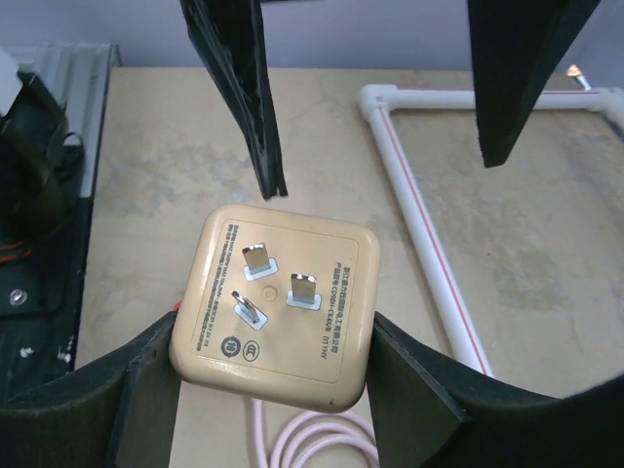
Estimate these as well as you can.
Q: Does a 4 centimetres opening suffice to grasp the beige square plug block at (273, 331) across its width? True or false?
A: false
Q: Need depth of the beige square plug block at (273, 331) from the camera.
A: The distance between the lens and the beige square plug block at (273, 331) is 4.7 inches.
